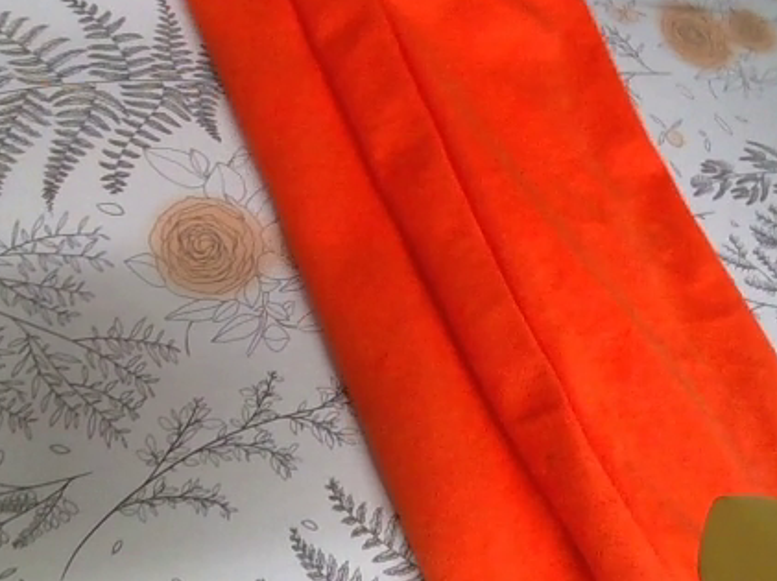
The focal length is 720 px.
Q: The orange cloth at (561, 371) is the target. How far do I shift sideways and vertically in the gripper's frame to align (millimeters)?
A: 82 mm to the right, 72 mm down
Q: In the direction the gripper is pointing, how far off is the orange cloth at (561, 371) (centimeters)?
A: 14.7 cm
